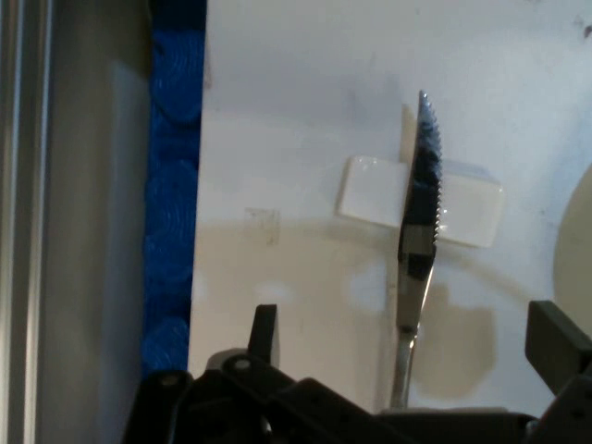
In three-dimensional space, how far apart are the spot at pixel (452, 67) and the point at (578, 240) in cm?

Close to 10.4cm.

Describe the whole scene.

A serrated metal knife rests across a small glossy white block on a white surface, with black gripper parts along the bottom of the view. Part of a pale, rounded object shows at the right edge. To the left are a strip of textured blue material and a greyish area with metal rails.

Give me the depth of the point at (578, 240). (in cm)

Estimated at 27.3cm.

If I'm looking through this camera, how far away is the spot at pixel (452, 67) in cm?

Maybe 28.1cm.

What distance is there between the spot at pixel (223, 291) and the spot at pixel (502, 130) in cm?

That's roughly 16.8cm.

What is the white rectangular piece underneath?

It is under the blade of a serrated metal knife.

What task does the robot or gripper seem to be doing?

It seems to be picking up or placing a knife on a small white rest.

